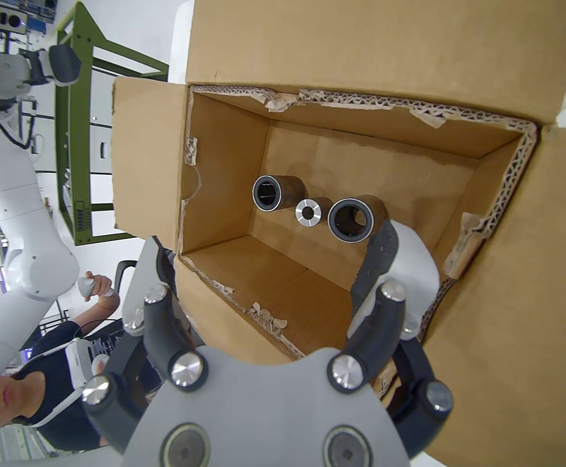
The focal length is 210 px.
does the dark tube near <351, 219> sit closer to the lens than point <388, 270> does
Nope.
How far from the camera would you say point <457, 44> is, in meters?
0.095 meters.
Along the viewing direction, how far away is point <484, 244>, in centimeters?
11.0 centimeters.
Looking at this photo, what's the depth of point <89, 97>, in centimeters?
56.0 centimeters.
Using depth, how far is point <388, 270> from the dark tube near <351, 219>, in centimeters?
20.9 centimeters.
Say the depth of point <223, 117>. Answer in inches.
11.1 inches.
